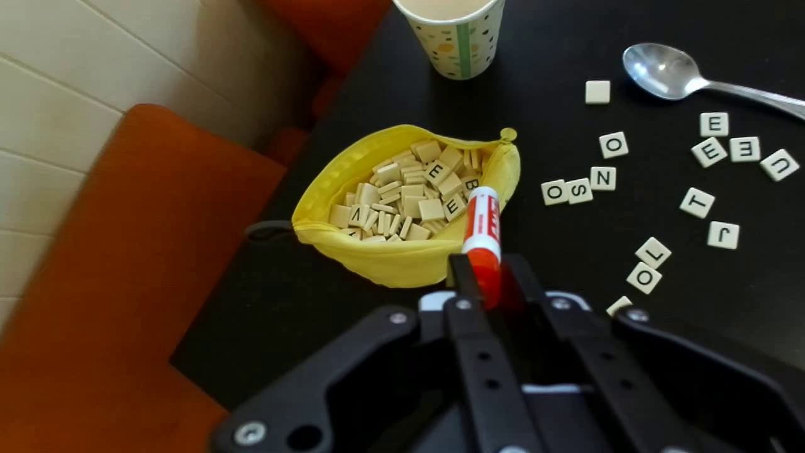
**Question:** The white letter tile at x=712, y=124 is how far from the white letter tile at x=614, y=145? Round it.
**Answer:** 3 in

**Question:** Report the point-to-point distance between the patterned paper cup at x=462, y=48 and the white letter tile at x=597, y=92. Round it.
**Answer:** 5 in

